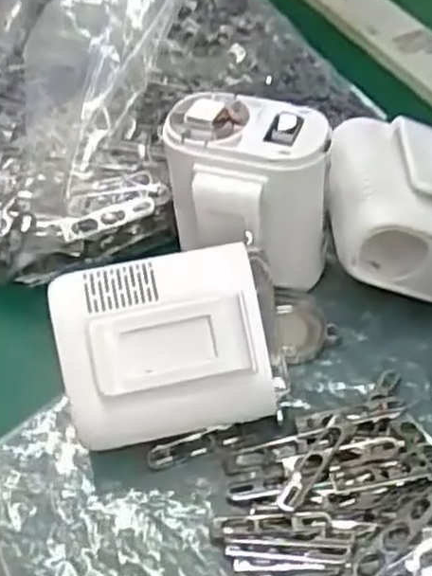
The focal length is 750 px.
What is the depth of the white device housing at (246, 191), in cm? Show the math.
Opposite edges: (277, 101), (277, 288)
True span ≈ 7.9 cm
Span in the image = 288 - 101 = 187 px
Distance from the camera = focal length * true span / span in the image = 750 * 7.9 / 187 = 31.7 cm
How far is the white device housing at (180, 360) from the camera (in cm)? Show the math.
Opposite edges: (60, 372), (266, 332)
True span ≈ 8.1 cm
Span in the image = sqrt((266 - 60)^2 + (372 - 332)^2) = 210 px
Distance from the camera = focal length * true span / span in the image = 750 * 8.1 / 210 = 28.9 cm
